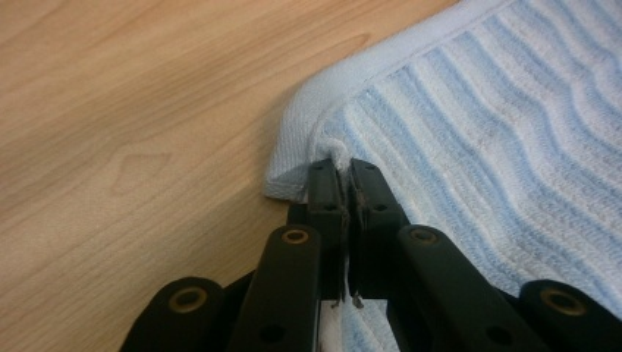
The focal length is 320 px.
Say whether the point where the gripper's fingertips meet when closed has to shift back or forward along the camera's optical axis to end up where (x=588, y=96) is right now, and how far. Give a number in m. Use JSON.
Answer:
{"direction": "forward", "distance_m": 0.022}

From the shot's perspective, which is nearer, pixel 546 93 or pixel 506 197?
pixel 506 197

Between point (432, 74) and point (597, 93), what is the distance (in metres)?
0.085

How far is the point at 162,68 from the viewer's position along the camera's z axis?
117 mm

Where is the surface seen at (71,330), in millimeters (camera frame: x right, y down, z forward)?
(-71, 46, 94)

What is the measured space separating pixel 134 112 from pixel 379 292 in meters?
0.100

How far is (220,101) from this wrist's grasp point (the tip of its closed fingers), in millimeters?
55

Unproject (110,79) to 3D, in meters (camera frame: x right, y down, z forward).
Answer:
(-0.071, -0.034, 0.113)

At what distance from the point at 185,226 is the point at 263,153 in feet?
0.117

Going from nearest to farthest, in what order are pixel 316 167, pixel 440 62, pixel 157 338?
pixel 157 338 < pixel 316 167 < pixel 440 62

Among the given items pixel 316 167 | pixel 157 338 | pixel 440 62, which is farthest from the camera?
pixel 440 62

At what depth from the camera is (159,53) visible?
118 millimetres

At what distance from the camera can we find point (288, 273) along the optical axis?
2.38 inches

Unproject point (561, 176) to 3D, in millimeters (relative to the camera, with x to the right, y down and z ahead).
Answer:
(91, 0, 114)

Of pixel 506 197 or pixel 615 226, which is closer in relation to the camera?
pixel 506 197

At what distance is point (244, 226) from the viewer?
4.26 inches

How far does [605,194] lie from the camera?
0.116 meters

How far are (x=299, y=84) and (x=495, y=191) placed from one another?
79mm

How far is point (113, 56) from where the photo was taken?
0.378 ft

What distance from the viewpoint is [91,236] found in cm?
10.0

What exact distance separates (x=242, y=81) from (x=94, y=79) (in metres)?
0.052

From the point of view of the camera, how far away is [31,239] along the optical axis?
0.320 ft

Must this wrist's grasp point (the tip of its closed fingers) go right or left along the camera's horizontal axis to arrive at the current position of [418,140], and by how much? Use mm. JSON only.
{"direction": "right", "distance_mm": 25}

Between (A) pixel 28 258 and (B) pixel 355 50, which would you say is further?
(B) pixel 355 50

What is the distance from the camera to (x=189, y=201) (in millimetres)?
108

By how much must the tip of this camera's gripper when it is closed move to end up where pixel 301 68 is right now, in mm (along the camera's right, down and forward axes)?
(-14, -49, 13)

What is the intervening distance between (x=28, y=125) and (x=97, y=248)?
0.048 metres
